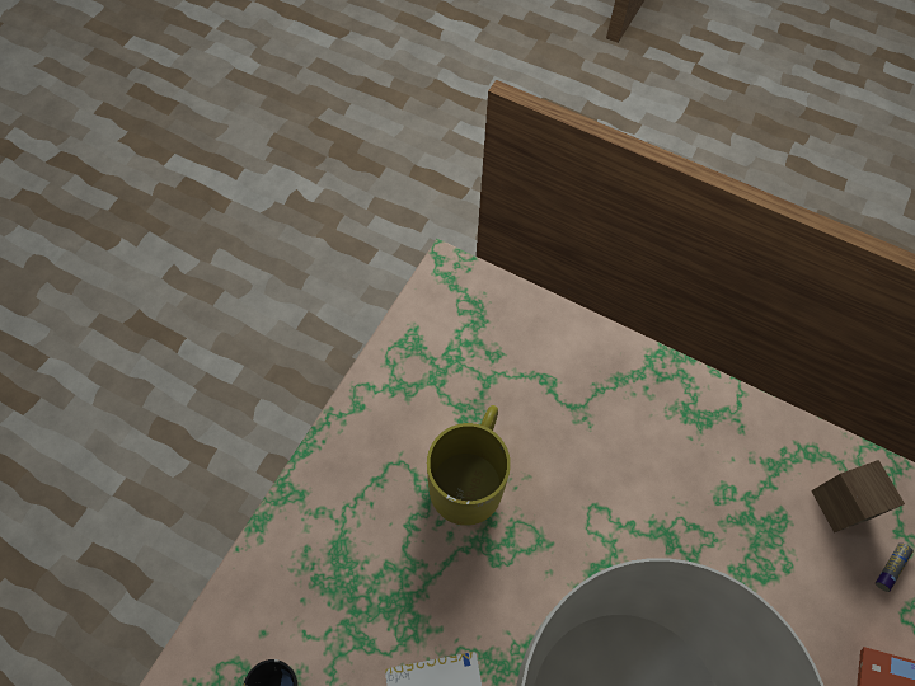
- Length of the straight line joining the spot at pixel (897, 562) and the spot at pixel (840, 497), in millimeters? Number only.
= 86
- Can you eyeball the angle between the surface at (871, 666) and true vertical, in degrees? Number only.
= 71
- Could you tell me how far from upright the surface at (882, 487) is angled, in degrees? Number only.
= 90
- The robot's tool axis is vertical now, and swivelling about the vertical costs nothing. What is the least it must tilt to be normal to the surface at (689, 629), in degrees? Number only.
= 72
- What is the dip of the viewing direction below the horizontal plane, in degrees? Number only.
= 64
